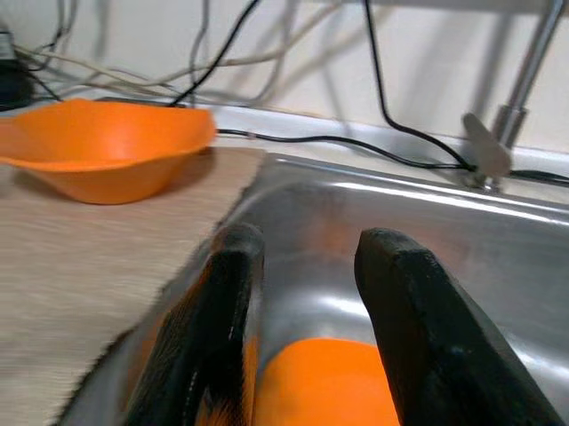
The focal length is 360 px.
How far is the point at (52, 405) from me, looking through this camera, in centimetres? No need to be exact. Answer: About 13 cm from the camera.
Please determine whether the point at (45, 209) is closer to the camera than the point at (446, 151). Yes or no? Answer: yes
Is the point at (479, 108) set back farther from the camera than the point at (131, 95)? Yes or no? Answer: no
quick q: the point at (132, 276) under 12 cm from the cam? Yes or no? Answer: no
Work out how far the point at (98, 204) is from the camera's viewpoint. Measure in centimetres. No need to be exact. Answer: I'd say 28 cm.
